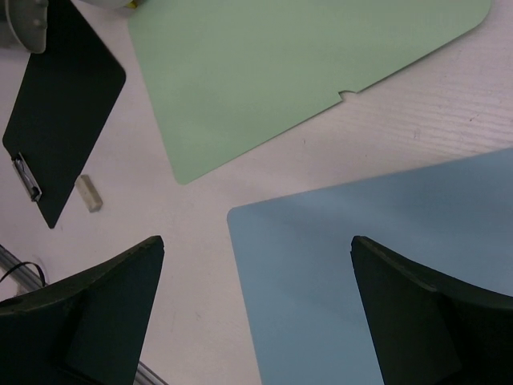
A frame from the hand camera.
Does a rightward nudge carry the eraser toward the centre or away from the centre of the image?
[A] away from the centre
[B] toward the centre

[B]

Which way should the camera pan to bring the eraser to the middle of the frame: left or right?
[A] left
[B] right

[A]

